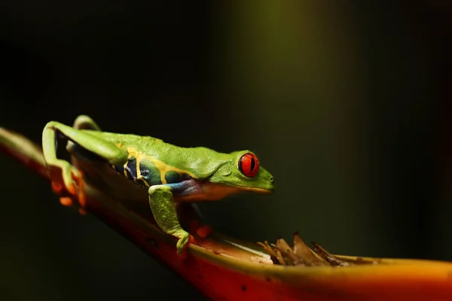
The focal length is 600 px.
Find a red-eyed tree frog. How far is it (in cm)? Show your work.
Pixel: (148, 169)
Edges: (44, 151), (273, 190)
Apparent span = √((273 − 44)² + (190 − 151)²) = 232 px
Actual span ≈ 5.6 cm
Distance from the camera = focal length × actual span / apparent span = 600 × 5.6 / 232 = 14.5 cm
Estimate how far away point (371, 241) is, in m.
0.198
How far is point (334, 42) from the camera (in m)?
0.196
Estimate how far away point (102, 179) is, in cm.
15.5
